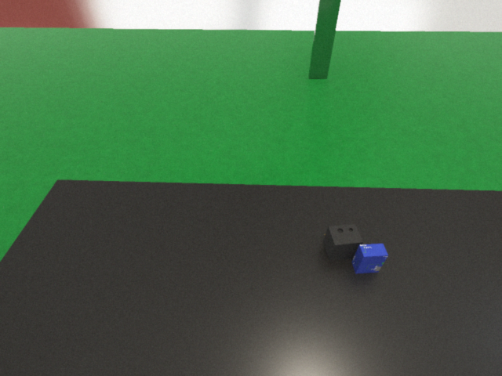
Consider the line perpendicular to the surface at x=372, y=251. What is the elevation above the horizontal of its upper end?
About 88°.
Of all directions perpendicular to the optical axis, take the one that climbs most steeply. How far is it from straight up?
About 46°.
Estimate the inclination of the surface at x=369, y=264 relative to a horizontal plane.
About 90°.
